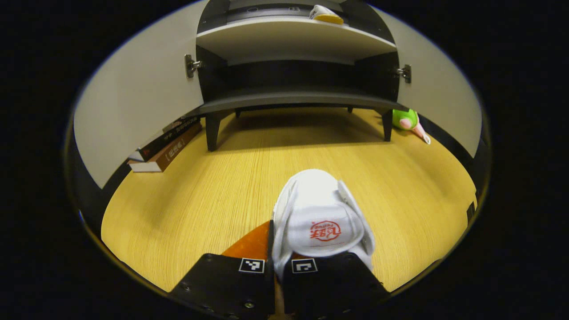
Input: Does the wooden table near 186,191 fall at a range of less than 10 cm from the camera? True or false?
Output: false
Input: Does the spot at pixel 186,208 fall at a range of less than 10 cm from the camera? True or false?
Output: false
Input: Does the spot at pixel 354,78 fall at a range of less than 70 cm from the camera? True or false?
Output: true
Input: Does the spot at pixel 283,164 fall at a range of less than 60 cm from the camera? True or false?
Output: true
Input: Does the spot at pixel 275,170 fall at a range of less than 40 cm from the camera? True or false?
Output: true
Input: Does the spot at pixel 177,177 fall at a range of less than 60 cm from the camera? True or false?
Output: true
